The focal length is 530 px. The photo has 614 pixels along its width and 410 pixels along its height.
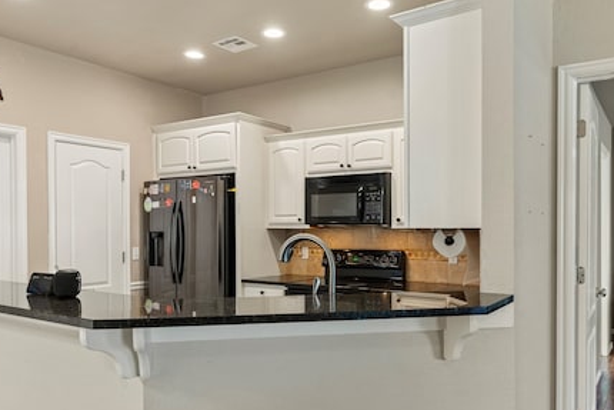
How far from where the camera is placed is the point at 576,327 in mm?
2549

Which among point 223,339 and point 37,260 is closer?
point 223,339

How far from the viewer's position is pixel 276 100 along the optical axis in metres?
4.78

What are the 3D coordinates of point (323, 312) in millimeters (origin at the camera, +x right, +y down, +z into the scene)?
(48, 309, 1520)

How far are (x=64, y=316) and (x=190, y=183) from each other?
2980 millimetres

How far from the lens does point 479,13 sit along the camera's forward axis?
7.51 feet

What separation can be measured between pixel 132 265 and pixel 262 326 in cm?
328

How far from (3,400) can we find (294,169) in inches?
106

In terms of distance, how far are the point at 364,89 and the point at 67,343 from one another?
306 centimetres

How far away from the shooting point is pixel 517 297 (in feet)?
6.47

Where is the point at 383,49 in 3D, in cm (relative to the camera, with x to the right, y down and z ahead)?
(56, -112, 393)

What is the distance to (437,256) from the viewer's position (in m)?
3.87

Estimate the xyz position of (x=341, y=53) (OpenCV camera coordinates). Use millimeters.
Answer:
(264, -1122, 4040)

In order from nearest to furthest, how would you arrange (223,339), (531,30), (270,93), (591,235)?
(223,339)
(531,30)
(591,235)
(270,93)

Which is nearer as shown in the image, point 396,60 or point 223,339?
point 223,339

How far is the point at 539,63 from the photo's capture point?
231 centimetres

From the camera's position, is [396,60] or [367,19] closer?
[367,19]

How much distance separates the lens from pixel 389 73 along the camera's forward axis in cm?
412

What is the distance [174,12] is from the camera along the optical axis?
330 centimetres

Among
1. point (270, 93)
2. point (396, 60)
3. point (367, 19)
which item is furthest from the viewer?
point (270, 93)

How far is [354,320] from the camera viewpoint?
5.38 ft

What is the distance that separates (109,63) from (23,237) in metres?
1.49

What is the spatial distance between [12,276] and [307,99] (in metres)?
2.62
